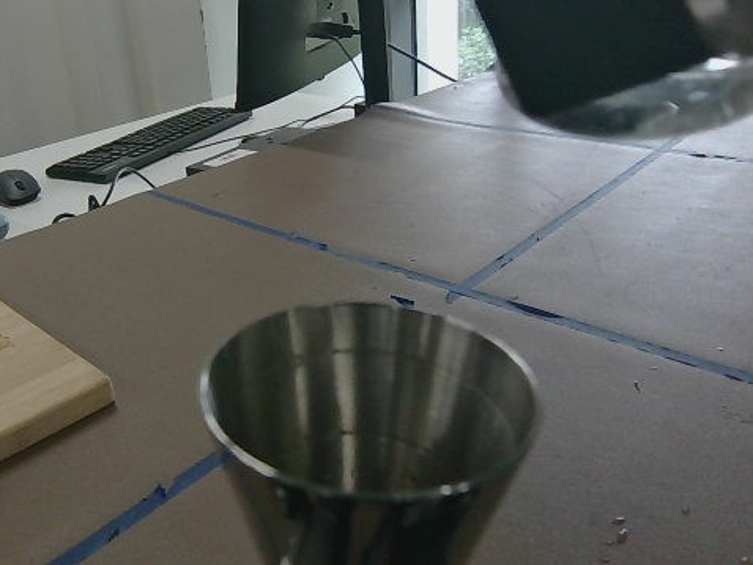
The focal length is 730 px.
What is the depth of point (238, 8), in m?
0.93
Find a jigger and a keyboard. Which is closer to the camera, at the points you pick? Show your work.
Jigger: at (374, 425), depth ≈ 15.3 cm
Keyboard: at (156, 142), depth ≈ 132.6 cm
Comparison: 15.3 < 132.6
Closer: jigger
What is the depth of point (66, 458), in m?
0.39
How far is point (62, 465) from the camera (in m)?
0.39
